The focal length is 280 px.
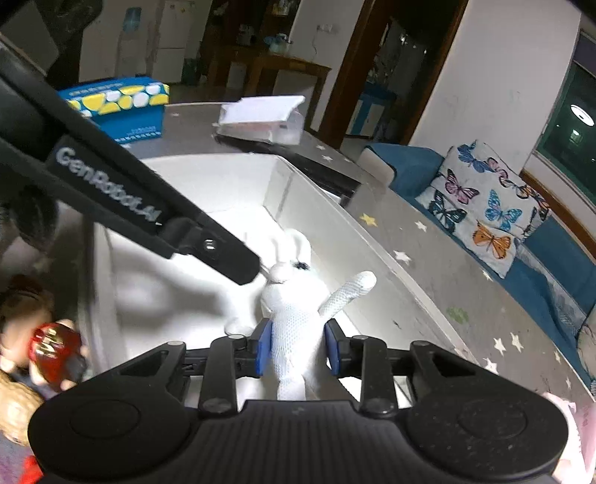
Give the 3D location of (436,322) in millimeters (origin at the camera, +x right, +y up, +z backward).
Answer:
(92, -43, -165)

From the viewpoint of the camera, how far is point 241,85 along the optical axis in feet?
11.045

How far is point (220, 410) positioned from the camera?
55mm

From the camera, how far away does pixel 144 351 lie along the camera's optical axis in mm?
163

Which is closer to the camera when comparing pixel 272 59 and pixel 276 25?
pixel 272 59

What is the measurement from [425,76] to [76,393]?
3.867 meters

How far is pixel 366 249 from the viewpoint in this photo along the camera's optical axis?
206mm

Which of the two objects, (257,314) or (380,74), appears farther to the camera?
(380,74)

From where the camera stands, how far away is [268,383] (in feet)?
0.561

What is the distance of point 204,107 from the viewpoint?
0.574m

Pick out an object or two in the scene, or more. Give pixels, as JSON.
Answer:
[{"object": "doll", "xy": [41, 346]}]

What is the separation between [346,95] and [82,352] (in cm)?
255.6

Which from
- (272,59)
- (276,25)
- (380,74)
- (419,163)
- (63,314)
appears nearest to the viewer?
(63,314)

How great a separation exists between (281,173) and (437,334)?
211 millimetres

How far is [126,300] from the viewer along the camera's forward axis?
0.185 meters

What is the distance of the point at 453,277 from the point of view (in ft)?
1.101

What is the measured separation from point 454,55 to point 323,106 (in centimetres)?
126.6

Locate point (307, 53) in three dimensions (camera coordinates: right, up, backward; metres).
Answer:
(0.094, 1.912, -2.075)
